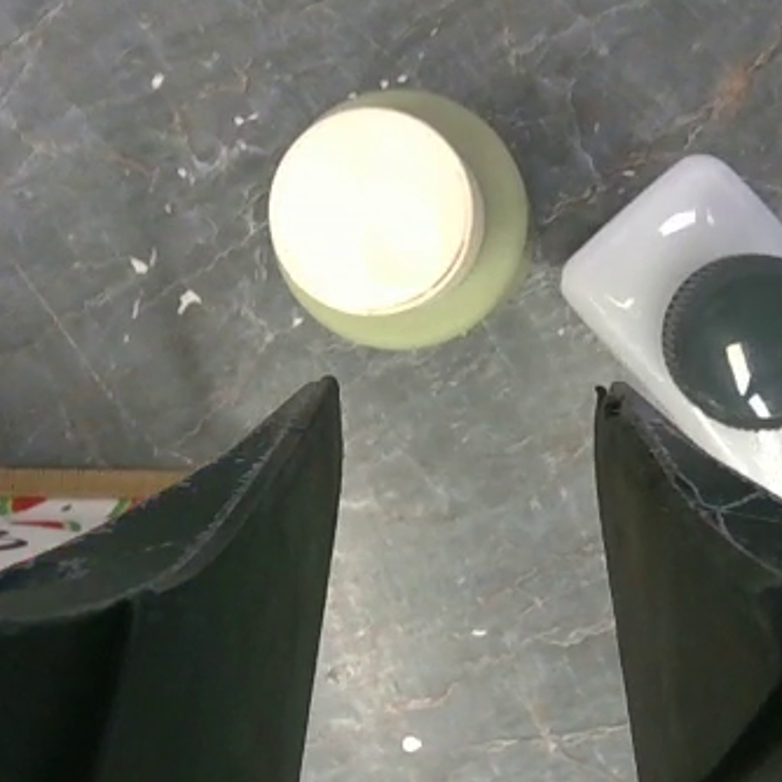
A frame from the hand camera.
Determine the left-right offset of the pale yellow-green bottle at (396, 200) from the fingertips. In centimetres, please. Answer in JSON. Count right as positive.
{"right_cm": -1.6}
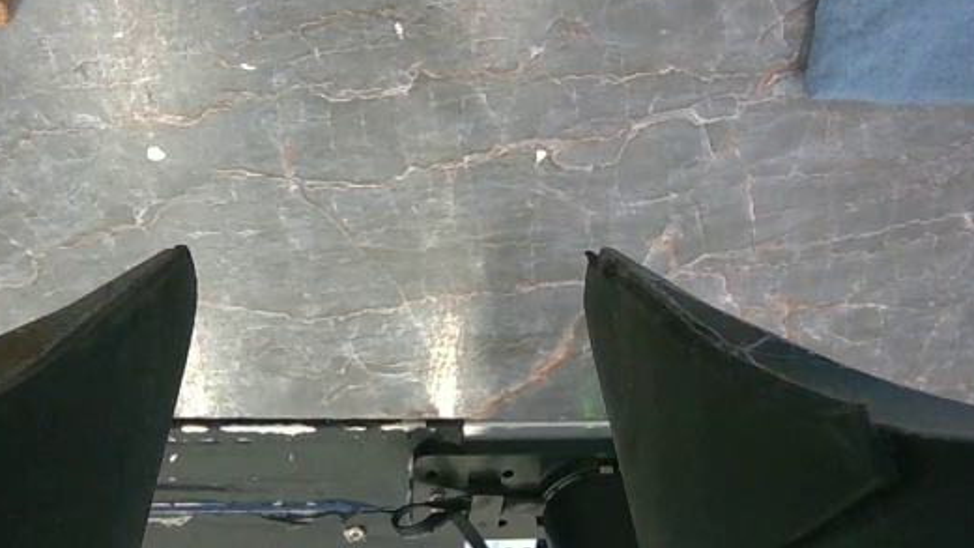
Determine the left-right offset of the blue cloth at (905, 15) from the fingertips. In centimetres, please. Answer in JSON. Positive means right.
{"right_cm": 18.1}
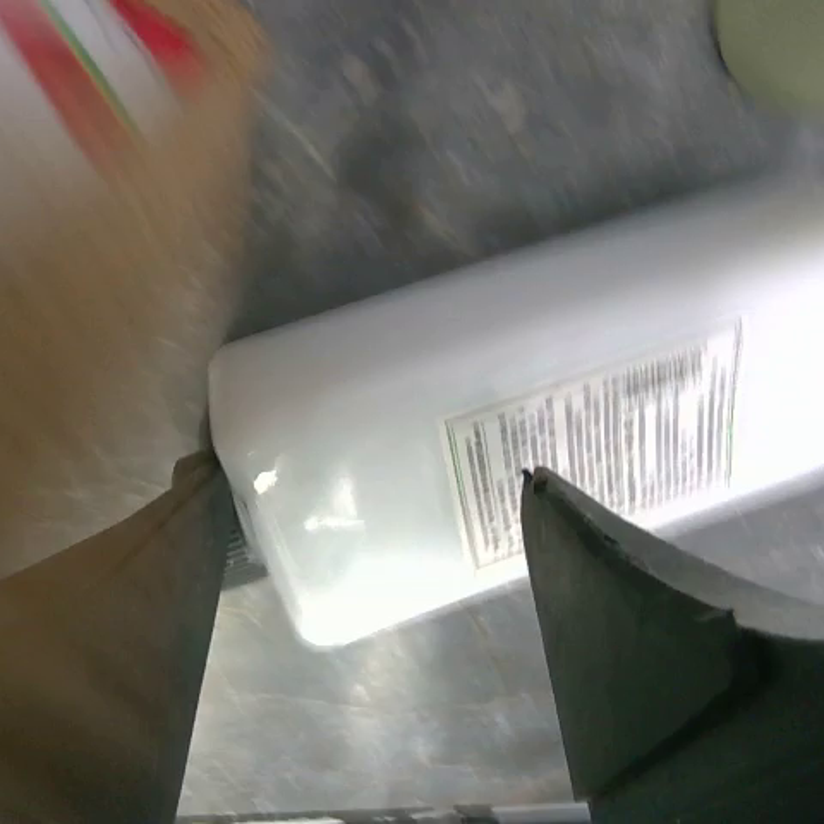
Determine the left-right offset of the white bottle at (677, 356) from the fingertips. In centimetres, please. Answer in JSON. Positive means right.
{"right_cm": 7.0}
